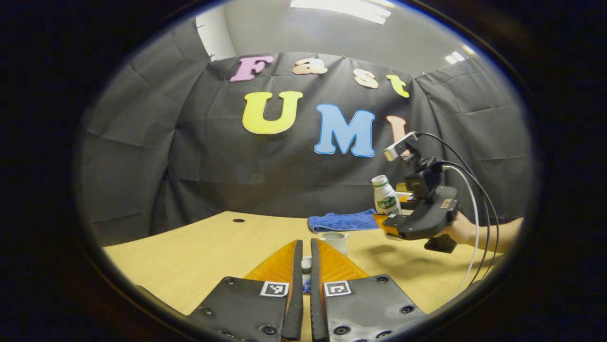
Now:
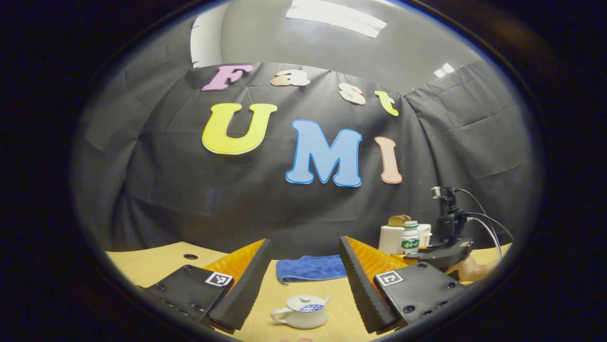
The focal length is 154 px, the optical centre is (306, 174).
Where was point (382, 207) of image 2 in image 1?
[393, 175]
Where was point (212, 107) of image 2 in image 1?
[246, 96]
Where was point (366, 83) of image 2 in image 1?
[378, 67]
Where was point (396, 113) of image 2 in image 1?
[407, 95]
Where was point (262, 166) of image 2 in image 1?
[295, 141]
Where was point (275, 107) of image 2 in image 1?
[301, 94]
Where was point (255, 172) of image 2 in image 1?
[290, 146]
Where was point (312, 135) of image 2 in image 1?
[333, 116]
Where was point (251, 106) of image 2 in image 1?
[280, 94]
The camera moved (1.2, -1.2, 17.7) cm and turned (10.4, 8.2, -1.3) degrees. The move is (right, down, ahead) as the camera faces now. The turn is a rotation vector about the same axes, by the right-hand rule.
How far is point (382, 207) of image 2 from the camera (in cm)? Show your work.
Same point in image 1: (393, 175)
Lens distortion: too large to triangulate
Depth ≈ 67.9 cm
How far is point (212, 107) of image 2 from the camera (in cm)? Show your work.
Same point in image 1: (246, 96)
Lens distortion: too large to triangulate
Depth ≈ 59.7 cm
